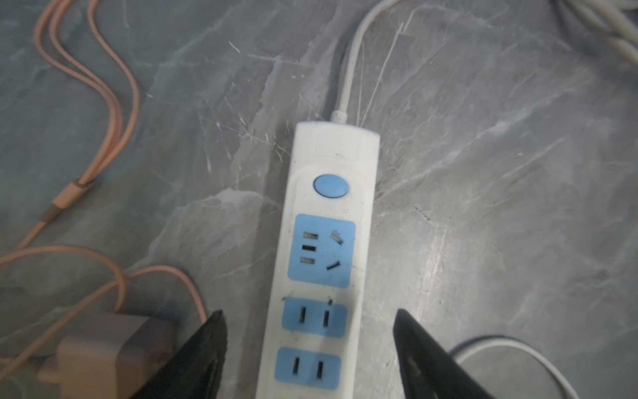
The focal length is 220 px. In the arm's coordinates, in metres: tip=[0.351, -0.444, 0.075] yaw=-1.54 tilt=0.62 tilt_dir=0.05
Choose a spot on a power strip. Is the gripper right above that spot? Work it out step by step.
Power strip: pixel (324, 273)
Going straight down, the gripper lands at: (313, 302)
Error right in the image ≈ 0.006 m
Error up in the image ≈ 0.015 m
Image right, in the arm's axes = (cos(yaw), sin(yaw)) = (cos(-1.54), sin(-1.54)) = (0.031, -1.000)
Image up, in the arm's axes = (-sin(yaw), cos(yaw)) = (1.000, 0.031)
Move = error right * image right + error up * image up = 0.006 * (0.031, -1.000) + 0.015 * (1.000, 0.031) = (0.015, -0.006) m
Goal = tip + move = (0.351, -0.444) + (0.015, -0.006) = (0.366, -0.450) m
Distance to move = sqrt(0.015^2 + (-0.006)^2) = 0.016 m
Lined up (within 0.02 m)? 0.016 < 0.02, so yes
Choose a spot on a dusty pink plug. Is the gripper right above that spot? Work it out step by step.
Dusty pink plug: pixel (103, 348)
Going straight down, the gripper lands at: (313, 302)
Error right in the image ≈ -0.108 m
Error up in the image ≈ -0.020 m
Image right, in the arm's axes = (cos(yaw), sin(yaw)) = (cos(-1.54), sin(-1.54)) = (0.031, -1.000)
Image up, in the arm's axes = (-sin(yaw), cos(yaw)) = (1.000, 0.031)
Move = error right * image right + error up * image up = -0.108 * (0.031, -1.000) + (-0.020) * (1.000, 0.031) = (-0.023, 0.107) m
Goal = tip + move = (0.351, -0.444) + (-0.023, 0.107) = (0.328, -0.337) m
Distance to move = sqrt((-0.023)^2 + 0.107^2) = 0.109 m
Lined up (within 0.02 m)? 0.109 >= 0.02, so no
